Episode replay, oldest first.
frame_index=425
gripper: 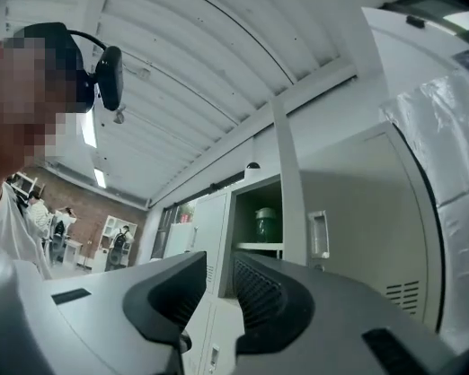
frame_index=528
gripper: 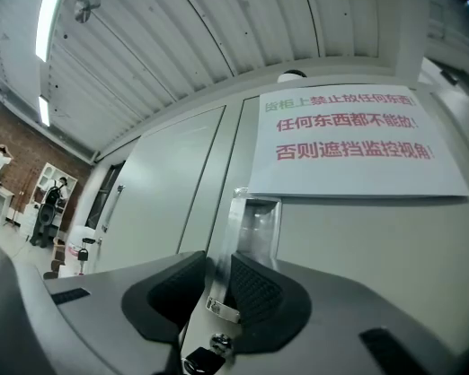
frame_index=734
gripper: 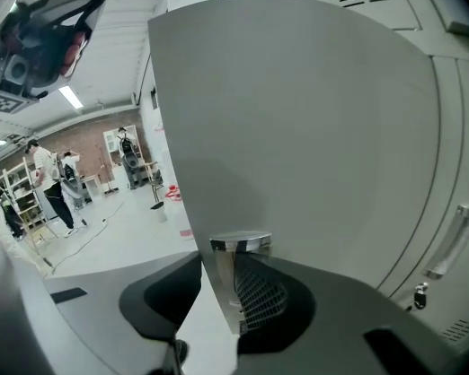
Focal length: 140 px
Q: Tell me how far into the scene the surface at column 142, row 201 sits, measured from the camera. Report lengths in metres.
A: 2.33 m
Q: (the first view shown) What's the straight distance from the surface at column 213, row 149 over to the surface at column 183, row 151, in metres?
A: 0.54 m
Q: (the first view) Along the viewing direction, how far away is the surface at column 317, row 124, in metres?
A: 0.90 m
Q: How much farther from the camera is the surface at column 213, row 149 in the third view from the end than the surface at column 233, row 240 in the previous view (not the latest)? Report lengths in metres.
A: 1.67 m
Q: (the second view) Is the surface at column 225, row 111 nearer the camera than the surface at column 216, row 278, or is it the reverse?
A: the surface at column 216, row 278
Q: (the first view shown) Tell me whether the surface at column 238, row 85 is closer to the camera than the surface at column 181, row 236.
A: yes
